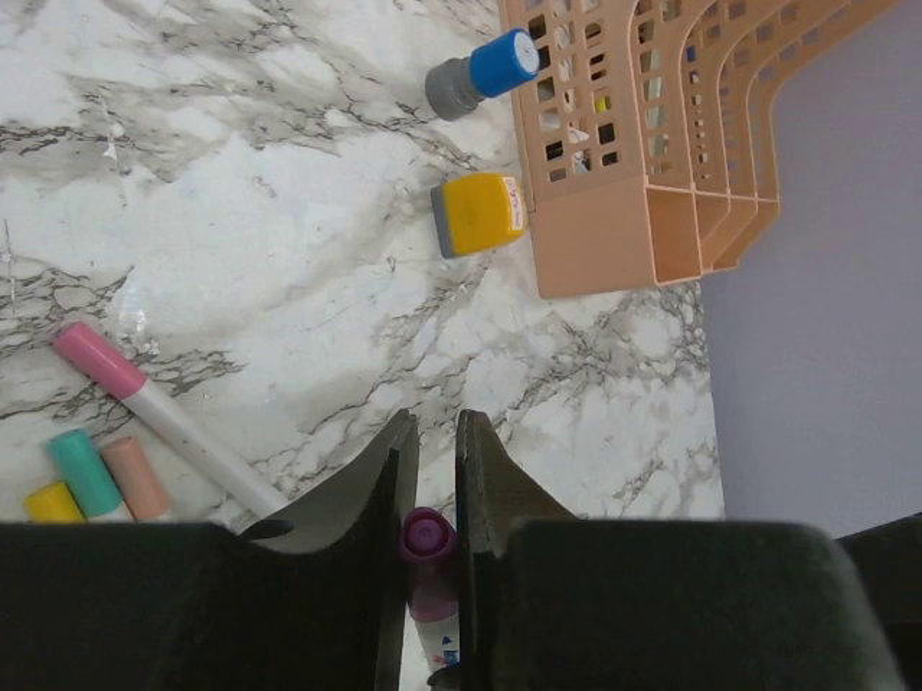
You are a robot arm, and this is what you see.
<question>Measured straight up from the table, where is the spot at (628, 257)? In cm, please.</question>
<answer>7.3cm</answer>
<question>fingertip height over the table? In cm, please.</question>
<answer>13.1cm</answer>
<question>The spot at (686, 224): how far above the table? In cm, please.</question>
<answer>8.3cm</answer>
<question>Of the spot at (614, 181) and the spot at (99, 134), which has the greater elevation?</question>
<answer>The spot at (614, 181)</answer>
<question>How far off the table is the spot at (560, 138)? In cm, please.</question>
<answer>3.2cm</answer>
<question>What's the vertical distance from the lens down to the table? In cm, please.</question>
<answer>23.8cm</answer>
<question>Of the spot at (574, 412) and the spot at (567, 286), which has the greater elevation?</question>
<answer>The spot at (567, 286)</answer>
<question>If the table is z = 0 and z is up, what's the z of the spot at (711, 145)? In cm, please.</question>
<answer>8.0cm</answer>
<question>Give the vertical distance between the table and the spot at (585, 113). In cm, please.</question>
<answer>5.5cm</answer>
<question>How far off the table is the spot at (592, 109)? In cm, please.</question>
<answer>6.0cm</answer>
